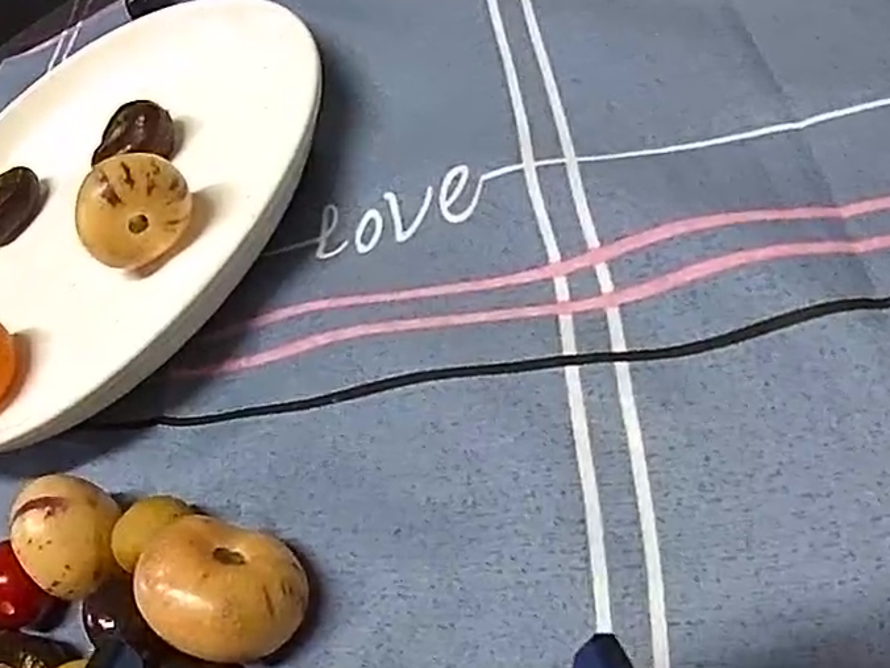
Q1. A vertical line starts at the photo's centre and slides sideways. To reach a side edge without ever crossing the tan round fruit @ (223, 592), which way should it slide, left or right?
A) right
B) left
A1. A) right

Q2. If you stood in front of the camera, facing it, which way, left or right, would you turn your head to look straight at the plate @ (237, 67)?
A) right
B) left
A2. A) right

